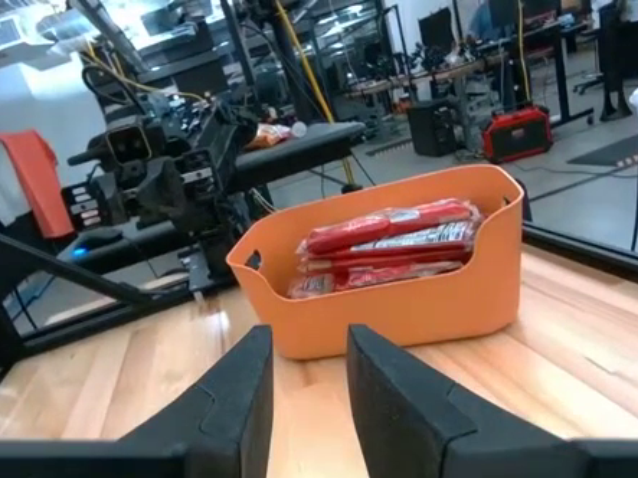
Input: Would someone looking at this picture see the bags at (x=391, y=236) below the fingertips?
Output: No
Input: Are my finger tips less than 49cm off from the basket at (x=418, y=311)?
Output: Yes
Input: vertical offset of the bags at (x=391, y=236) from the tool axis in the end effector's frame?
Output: 8.4cm down
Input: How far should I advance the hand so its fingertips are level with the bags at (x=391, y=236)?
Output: ~35.2cm
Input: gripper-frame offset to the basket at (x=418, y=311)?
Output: 12.1cm right; 13.1cm down; 27.7cm forward
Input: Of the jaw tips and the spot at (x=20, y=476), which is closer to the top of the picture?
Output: The jaw tips
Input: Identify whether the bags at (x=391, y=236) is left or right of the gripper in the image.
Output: Right
